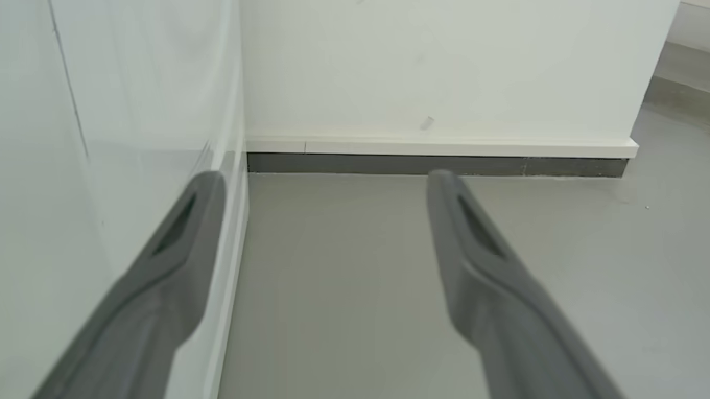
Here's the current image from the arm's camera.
Is the point at (705, 329) at a shallower depth than the point at (690, 235)? (yes/no) yes
If I drew a straight line from the point at (512, 171) to the point at (181, 47), how long would it be? Round it. Say it as you would aloud. seventy-two centimetres
How much distance separates the camera from the point at (512, 171)? Round it. Say it as you would aloud. ninety-five centimetres
